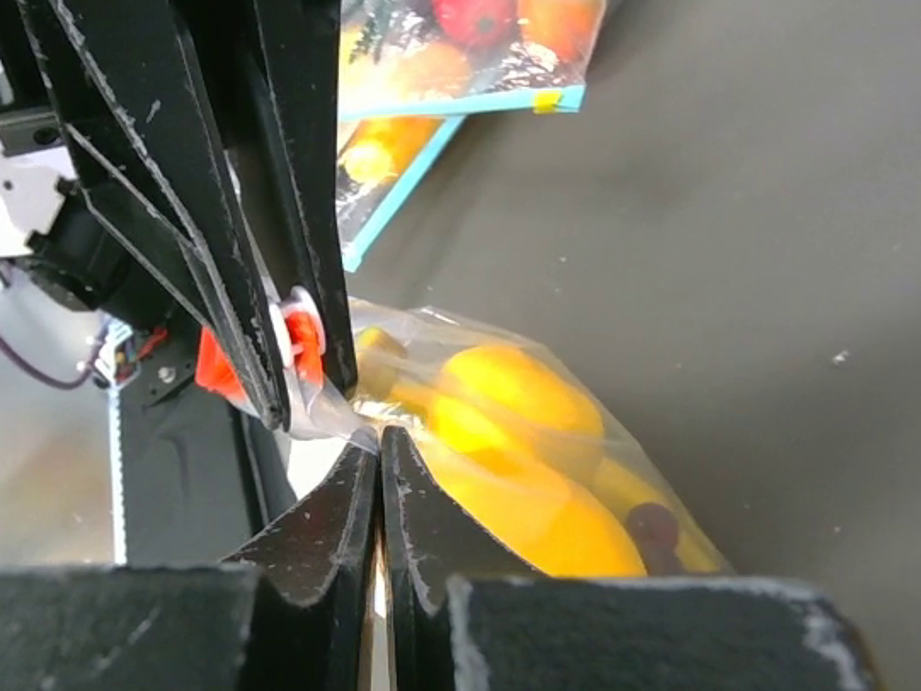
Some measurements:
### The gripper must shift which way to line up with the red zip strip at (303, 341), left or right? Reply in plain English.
left

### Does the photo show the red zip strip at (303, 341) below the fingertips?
No.

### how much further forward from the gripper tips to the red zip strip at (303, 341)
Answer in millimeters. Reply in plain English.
I'd say 8 millimetres.

